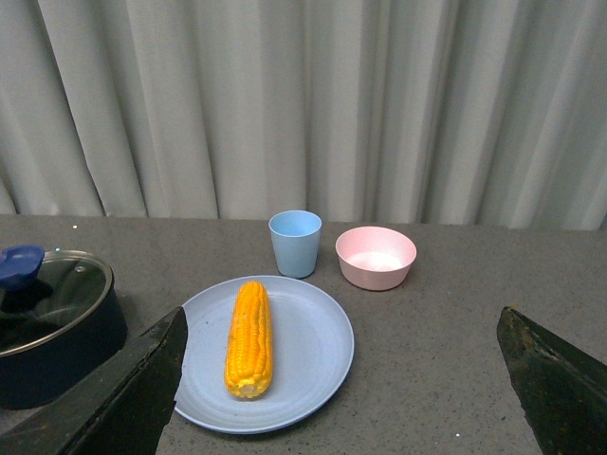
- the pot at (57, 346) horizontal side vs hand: left
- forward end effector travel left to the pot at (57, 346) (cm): 18.5
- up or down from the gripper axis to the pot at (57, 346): down
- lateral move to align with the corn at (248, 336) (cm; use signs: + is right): -6.8
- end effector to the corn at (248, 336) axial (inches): 8.6
